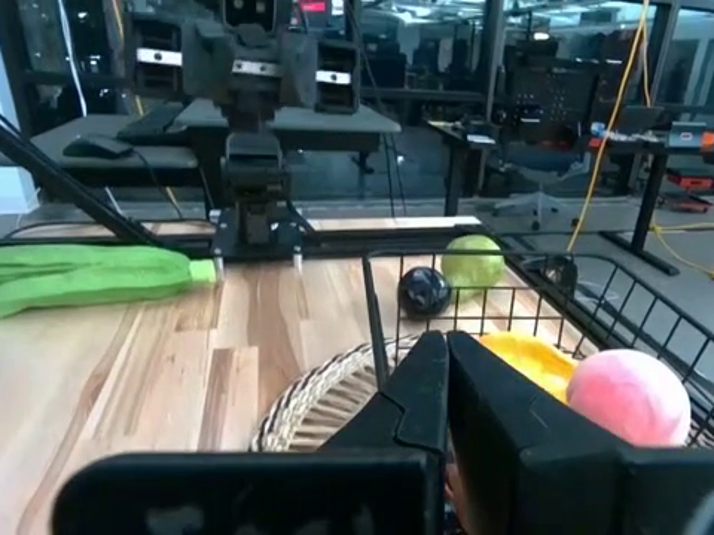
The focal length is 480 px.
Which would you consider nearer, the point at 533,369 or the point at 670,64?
the point at 533,369

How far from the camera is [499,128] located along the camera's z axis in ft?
7.42

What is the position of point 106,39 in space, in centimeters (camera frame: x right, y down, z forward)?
(-163.6, -150.1, 333.1)

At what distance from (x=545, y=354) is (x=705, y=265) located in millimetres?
3117

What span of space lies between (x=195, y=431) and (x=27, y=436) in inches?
4.72

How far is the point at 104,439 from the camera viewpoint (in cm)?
37.9

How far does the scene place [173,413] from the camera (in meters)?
0.40

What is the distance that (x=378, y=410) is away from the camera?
0.07 meters

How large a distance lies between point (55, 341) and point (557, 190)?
361.9 centimetres

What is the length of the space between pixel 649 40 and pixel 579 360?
3982 millimetres

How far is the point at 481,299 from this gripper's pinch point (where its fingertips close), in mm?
499

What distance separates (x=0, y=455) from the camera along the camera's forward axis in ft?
1.19

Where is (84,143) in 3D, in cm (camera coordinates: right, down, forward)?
(-51.1, -23.4, 96.0)

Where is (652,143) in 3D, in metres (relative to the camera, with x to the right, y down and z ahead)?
(1.531, -0.645, 2.360)

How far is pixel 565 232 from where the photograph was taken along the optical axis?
127.13 inches

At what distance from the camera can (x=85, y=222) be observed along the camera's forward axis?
765mm

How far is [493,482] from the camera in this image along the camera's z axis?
6.9 centimetres

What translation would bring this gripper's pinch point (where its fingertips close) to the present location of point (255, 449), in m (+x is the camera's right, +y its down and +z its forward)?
(-0.095, 0.116, 0.257)

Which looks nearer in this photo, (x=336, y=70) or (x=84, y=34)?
(x=336, y=70)

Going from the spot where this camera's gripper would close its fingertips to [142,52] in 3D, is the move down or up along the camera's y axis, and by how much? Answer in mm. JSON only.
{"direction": "up", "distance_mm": 180}

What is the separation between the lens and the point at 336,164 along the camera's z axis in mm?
3536

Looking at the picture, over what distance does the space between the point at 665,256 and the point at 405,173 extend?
1872 mm

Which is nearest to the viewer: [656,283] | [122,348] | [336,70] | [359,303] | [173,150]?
[336,70]

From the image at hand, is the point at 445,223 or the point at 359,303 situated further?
the point at 445,223

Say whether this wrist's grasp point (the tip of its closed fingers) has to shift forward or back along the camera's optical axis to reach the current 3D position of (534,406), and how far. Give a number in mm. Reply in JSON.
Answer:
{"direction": "back", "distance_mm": 40}

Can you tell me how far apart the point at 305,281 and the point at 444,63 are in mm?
3298

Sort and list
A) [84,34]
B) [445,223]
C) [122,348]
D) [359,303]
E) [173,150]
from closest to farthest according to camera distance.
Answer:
[122,348]
[359,303]
[445,223]
[173,150]
[84,34]
